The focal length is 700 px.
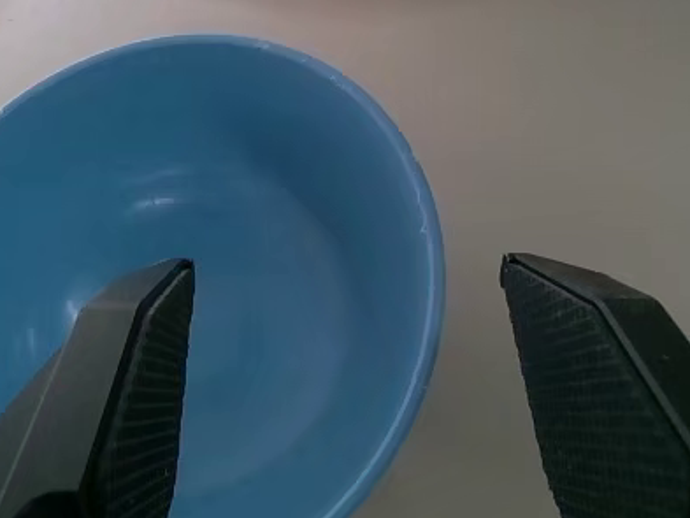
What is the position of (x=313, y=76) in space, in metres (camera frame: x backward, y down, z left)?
(-0.152, -0.041, 0.007)

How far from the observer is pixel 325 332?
0.176 metres

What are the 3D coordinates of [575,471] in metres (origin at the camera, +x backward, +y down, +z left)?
(-0.084, 0.025, -0.026)

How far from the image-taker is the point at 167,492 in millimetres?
81

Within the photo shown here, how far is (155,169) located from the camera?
19.3 centimetres

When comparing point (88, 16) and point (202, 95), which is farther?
point (88, 16)

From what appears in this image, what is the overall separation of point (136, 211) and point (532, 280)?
5.15 inches

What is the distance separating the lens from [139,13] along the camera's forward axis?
0.246 metres

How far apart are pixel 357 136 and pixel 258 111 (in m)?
0.034

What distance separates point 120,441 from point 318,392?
10.7 centimetres

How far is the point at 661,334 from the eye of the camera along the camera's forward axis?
7.6cm

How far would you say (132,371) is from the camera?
69mm

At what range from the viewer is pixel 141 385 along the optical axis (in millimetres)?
71

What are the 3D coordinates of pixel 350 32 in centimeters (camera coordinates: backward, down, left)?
(-22.1, -7.3, -0.2)

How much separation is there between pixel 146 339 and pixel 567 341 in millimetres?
49

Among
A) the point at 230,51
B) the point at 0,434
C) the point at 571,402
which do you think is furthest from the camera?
the point at 230,51

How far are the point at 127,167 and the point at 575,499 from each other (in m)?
0.147

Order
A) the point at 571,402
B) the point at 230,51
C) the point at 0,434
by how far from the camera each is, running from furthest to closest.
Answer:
the point at 230,51
the point at 571,402
the point at 0,434

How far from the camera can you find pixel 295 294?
0.605ft

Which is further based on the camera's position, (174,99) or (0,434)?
(174,99)

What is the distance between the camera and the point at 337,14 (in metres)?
0.225

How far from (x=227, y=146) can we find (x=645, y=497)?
142 mm

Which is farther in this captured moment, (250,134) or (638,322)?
(250,134)
